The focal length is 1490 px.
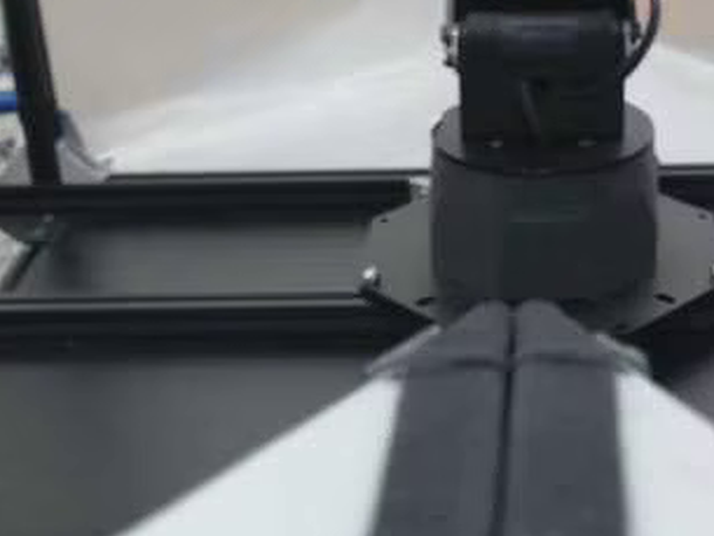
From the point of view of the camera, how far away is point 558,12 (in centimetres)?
72.0

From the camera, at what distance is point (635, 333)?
0.76 meters

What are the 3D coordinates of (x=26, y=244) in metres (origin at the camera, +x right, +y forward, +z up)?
(-0.207, 0.966, 0.014)

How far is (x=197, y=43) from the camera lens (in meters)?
1.02

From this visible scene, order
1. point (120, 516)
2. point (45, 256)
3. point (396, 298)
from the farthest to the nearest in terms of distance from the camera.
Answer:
point (45, 256) > point (396, 298) > point (120, 516)

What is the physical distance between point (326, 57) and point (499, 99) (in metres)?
0.31

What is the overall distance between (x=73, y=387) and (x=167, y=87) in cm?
30.2

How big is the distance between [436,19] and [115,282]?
295 millimetres

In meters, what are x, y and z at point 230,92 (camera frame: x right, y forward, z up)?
(-0.085, 1.039, 0.119)

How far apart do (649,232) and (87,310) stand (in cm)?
30.8

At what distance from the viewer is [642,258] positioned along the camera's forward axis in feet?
2.57

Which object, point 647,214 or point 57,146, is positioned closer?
point 647,214

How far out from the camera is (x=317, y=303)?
820mm

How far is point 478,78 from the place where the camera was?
0.73 m

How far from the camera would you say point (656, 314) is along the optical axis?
76.8cm

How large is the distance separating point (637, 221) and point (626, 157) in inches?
1.53

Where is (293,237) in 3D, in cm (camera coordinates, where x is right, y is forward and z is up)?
(-3.9, 94.8, 1.9)

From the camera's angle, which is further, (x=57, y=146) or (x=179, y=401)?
(x=57, y=146)

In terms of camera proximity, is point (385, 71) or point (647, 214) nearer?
point (647, 214)

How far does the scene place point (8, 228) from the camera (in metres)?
0.98

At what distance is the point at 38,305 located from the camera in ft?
2.75

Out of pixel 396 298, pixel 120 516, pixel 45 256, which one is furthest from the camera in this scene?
pixel 45 256

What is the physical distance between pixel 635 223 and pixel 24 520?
13.20 inches
